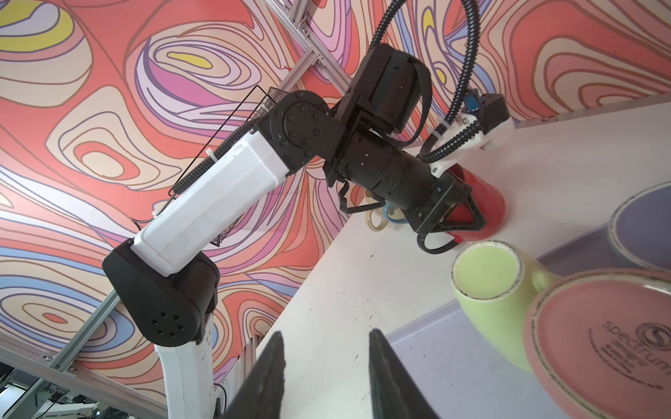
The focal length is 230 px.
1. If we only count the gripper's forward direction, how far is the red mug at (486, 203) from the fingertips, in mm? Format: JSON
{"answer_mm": 208}
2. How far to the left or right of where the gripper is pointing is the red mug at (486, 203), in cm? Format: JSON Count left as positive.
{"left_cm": -21.6}
